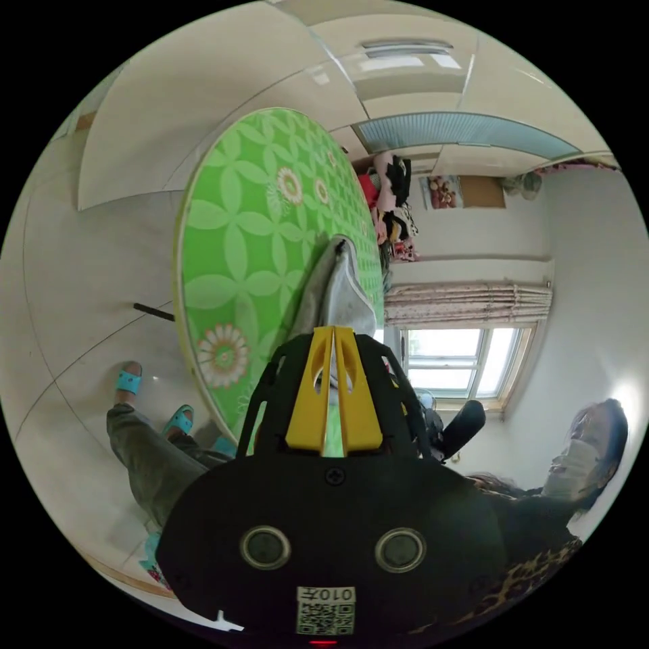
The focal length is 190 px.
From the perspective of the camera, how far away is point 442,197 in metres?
1.949

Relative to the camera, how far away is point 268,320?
0.872 ft

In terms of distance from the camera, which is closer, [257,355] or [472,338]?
[257,355]

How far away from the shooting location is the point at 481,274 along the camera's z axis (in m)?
2.122

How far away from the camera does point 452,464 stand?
2499mm

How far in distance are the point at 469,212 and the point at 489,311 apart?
1.462 metres

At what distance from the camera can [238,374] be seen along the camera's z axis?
21.4 cm

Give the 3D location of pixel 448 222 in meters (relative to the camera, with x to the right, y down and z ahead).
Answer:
(1.716, -1.573, 2.092)

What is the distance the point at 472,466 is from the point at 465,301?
114.95 inches

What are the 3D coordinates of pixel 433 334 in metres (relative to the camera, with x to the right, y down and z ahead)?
(1.934, 0.038, 3.175)

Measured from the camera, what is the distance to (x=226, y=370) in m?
0.199

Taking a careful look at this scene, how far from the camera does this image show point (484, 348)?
9.142 feet

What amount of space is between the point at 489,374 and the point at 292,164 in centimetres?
445.1

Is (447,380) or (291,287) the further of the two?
(447,380)

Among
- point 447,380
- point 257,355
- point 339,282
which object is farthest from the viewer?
point 447,380

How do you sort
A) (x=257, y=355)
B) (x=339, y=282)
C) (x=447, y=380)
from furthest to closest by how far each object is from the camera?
(x=447, y=380) > (x=339, y=282) > (x=257, y=355)

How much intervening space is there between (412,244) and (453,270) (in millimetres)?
714

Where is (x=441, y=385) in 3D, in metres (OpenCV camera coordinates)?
(2.444, 1.136, 3.575)

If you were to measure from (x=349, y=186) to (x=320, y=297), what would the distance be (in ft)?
2.124

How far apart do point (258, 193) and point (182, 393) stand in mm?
1371

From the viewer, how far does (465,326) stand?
245.3 centimetres

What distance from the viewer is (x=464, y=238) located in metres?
2.085

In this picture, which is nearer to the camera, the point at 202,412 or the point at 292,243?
the point at 292,243
